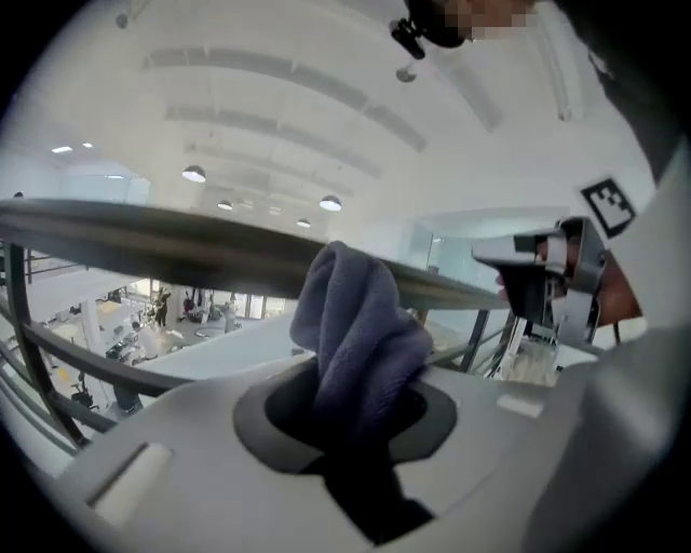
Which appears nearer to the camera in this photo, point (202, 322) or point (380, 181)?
point (380, 181)

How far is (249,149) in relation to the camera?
283.5cm

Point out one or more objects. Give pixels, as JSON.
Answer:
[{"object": "cloth", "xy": [355, 335]}, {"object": "rail", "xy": [162, 243]}]

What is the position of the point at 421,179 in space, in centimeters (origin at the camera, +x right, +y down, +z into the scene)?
(130.1, -164.9, 237.2)

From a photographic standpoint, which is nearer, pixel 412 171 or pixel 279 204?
pixel 412 171

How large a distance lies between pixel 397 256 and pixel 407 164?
1.805 metres

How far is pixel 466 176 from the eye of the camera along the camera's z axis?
5.490 feet

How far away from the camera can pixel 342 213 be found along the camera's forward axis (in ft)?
16.555

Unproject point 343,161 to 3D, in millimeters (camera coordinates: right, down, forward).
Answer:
(-15, -2417, 2987)

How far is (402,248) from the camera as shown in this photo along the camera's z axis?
3.003 meters

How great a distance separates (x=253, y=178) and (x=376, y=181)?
3.554 metres

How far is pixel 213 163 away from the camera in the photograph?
3.129 meters

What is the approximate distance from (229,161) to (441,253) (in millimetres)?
5684

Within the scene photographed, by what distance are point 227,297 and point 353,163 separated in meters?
6.213

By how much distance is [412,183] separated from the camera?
99.93 inches

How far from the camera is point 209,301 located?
5047 millimetres

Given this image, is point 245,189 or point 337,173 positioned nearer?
point 337,173

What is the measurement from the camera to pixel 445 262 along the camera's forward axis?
359.7 cm
